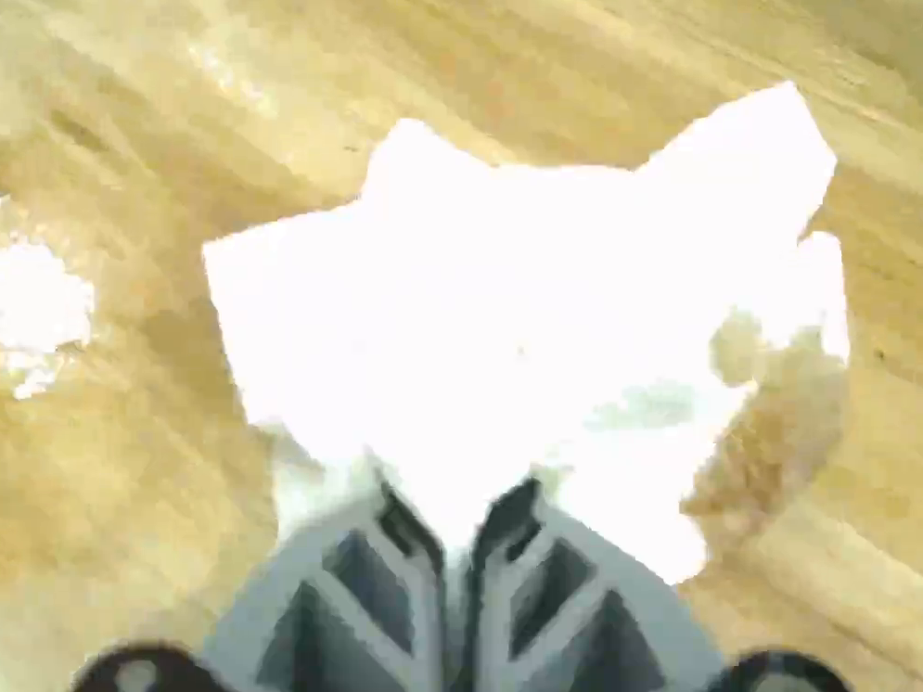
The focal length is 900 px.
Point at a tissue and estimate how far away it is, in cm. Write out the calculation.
Position in the image: (631, 339)
Opposite edges: (234, 380), (845, 322)
Apparent size = sqrt((845 - 234)^2 + (380 - 322)^2) = 614 px
True size ≈ 8.5 cm
Distance from the camera = focal length * true size / apparent size = 900 * 8.5 / 614 = 12.5 cm
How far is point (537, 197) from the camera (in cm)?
12.8
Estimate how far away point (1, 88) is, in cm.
16.5
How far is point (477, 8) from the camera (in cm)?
19.6
